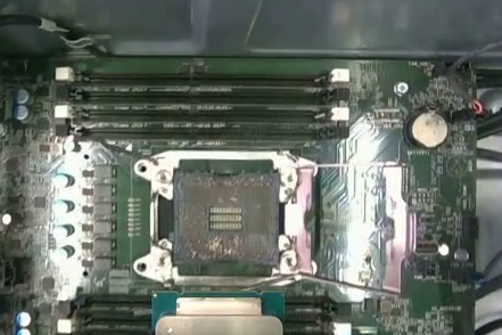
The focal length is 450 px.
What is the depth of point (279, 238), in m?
0.252
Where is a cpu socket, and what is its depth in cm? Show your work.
Position in the image: (230, 211)
Endpoints: (152, 217), (307, 219)
Apparent span = sqrt((307 - 152)^2 + (219 - 217)^2) = 155 px
Physical span: about 8.6 cm
Depth = focal length * physical span / apparent span = 450 * 8.6 / 155 = 25.0 cm
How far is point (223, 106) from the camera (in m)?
0.255
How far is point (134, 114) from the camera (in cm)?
25.6
